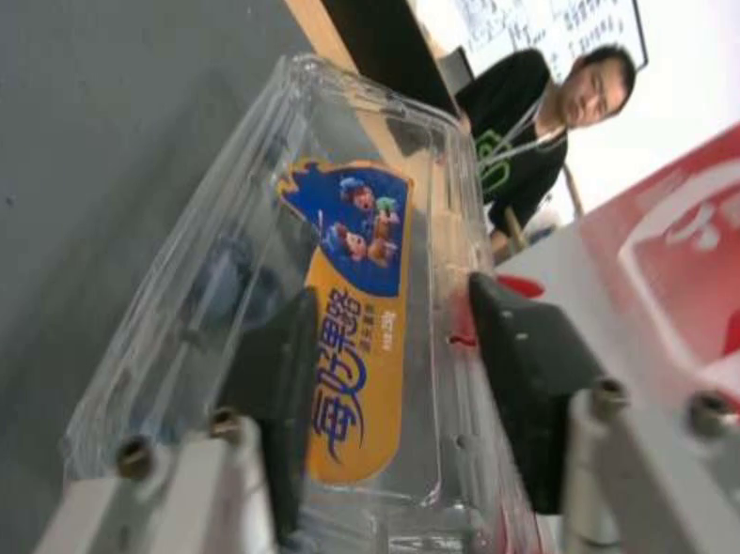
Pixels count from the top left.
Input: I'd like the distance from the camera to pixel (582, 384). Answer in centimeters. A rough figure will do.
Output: 9
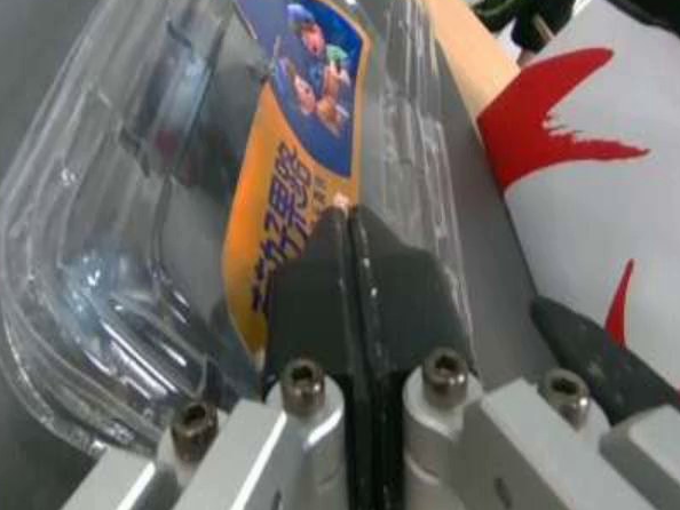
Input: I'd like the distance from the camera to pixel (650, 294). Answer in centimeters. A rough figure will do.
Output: 28
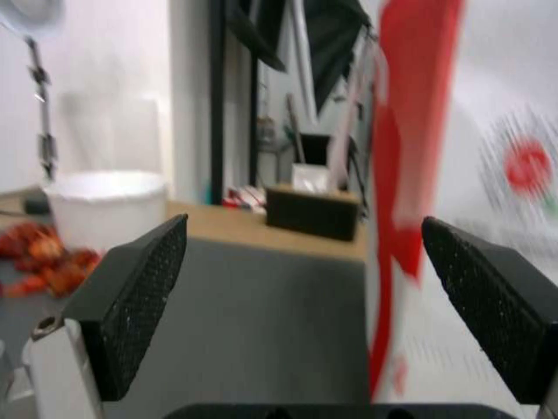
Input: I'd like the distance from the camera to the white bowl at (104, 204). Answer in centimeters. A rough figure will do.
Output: 49
